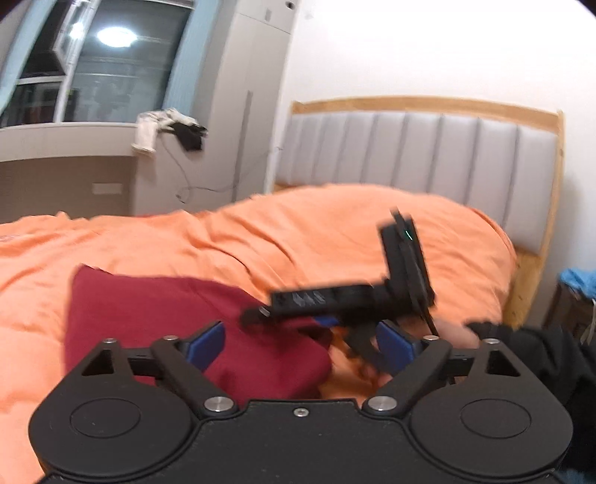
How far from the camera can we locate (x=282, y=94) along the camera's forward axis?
1.924 m

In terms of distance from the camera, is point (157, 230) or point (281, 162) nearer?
point (157, 230)

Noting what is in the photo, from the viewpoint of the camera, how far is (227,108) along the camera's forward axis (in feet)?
5.688

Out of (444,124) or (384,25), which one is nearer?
(444,124)

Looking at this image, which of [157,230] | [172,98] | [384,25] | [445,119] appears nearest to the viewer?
[157,230]

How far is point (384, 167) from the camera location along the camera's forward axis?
112.0 cm

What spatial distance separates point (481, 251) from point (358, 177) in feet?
2.567

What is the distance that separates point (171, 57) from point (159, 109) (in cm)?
58.1

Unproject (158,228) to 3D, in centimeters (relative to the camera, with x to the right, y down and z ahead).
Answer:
(-34.6, -6.9, 58.8)

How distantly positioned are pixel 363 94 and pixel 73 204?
221.8 cm

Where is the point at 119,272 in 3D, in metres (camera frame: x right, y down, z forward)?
(-0.295, 0.024, 0.369)

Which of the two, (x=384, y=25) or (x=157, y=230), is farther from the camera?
(x=384, y=25)

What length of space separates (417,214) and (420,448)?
60.4 cm

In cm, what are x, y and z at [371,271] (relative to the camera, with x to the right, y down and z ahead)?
(11.8, 2.6, 48.7)

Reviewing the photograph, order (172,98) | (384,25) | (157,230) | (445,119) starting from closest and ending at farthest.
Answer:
(157,230)
(445,119)
(384,25)
(172,98)

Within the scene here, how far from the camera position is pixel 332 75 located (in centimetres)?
154.9

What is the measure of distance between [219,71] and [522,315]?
2.206m

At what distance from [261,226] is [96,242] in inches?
14.42

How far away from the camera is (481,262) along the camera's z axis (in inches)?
19.45

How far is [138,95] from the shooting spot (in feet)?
6.232

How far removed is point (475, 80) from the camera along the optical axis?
0.937m

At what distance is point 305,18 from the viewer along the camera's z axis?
1.672 metres

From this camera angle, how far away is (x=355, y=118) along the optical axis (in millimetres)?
1209
